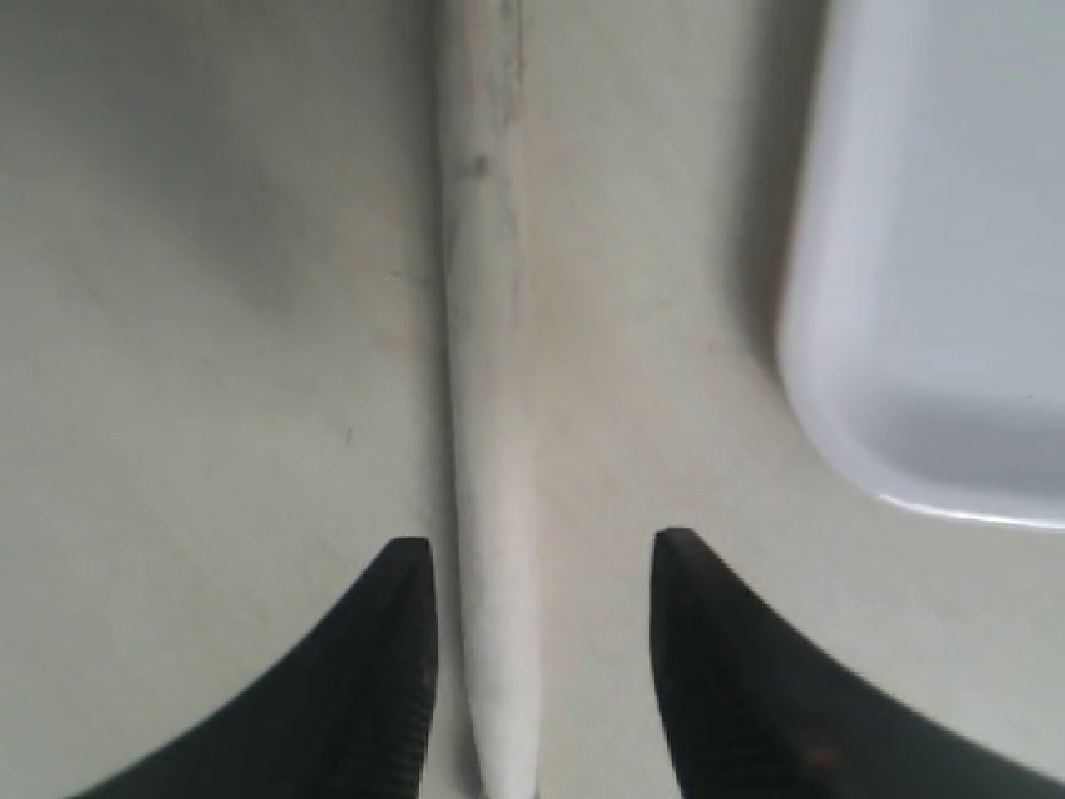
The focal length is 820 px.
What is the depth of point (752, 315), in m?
0.149
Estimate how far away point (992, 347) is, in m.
0.149
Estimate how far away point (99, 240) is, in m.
0.149
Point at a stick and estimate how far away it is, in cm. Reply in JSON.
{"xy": [486, 418], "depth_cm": 15.2}
